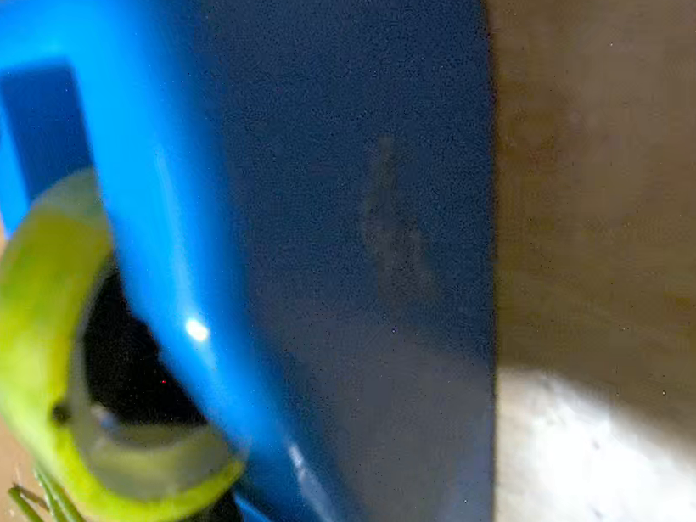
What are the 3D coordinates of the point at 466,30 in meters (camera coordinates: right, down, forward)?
(0.014, -0.026, 0.073)

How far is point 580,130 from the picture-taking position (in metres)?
0.077

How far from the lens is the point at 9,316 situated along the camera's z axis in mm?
61

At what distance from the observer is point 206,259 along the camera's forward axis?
2.05 inches

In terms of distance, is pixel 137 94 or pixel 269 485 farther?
pixel 269 485

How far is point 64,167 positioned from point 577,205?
2.61 inches

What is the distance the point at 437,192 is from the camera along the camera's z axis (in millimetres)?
75

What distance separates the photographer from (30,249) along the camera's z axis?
0.202 ft

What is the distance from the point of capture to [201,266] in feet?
0.172

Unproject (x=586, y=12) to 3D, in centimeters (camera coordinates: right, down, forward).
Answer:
(2.6, -2.7, 7.1)

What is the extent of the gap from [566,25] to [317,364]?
0.046m

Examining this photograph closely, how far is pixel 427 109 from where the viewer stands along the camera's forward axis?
0.070 m

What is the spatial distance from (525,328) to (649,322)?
0.014m

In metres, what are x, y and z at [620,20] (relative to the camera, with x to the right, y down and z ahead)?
(0.028, -0.025, 0.070)

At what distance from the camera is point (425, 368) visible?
0.268ft

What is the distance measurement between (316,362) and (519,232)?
36mm

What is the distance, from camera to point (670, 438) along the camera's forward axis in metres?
0.087

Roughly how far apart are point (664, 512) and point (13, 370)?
0.275ft

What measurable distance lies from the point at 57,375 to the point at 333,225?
3.4cm

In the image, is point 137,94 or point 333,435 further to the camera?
point 333,435

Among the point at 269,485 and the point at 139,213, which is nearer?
the point at 139,213
